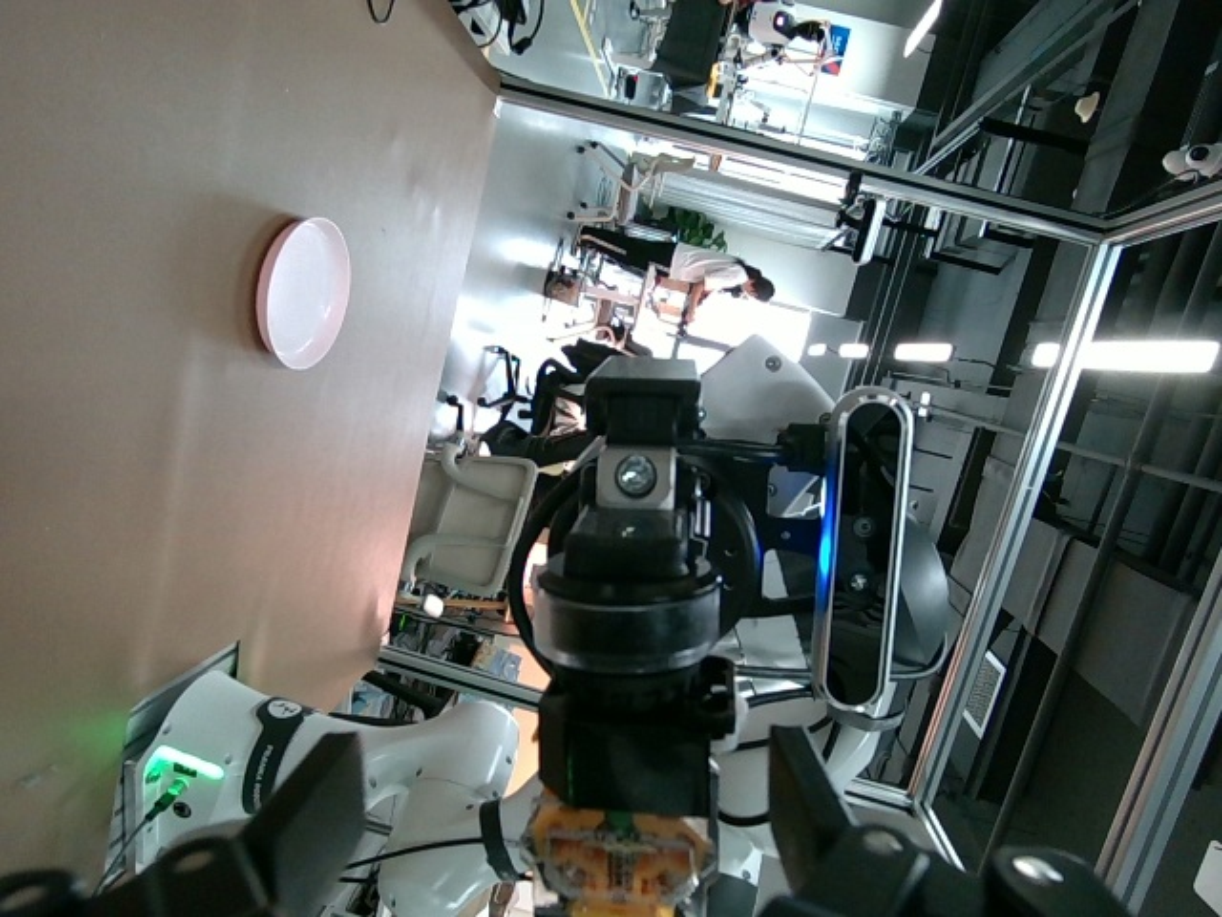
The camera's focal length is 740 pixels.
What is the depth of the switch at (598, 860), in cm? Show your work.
True size ≈ 5.9 cm
Edges: (530, 847), (703, 881)
Size in the image = √((703 - 530)² + (881 - 847)²) = 176 px
Depth = focal length × true size / size in the image = 740 × 5.9 / 176 = 24.8 cm
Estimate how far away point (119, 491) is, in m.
0.674
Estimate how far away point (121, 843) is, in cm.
79.7
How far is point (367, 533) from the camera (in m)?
1.304
